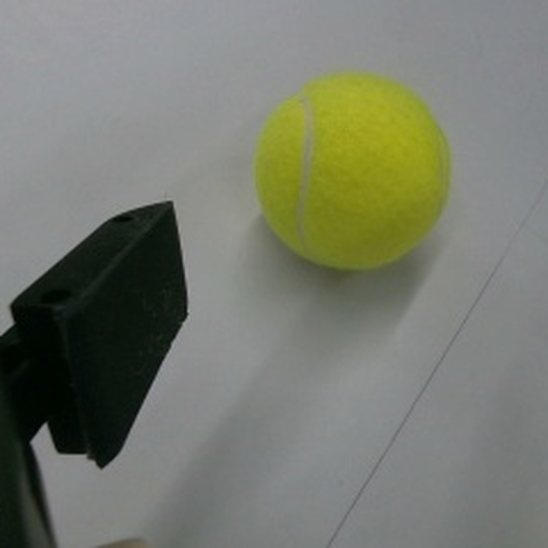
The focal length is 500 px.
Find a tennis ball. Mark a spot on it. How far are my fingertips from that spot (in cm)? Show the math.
Where the fingertips would meet: at (371, 252), depth ~ 10.8 cm
Tennis ball: at (355, 170), depth ~ 14.3 cm
Forward = object depth - fingertip depth = 14.3 - 10.8 = 3.5 cm
Right of the fingertips ~ -0.3 cm
Down from the fingertips ~ -2.5 cm
Distance = sqrt(forward**2 + right**2 + down**2) = sqrt(3.5**2 + (-0.3)**2 + (-2.5)**2) = 4.3 cm
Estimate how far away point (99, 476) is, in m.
0.141
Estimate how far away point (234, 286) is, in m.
0.179
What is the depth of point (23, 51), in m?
0.215
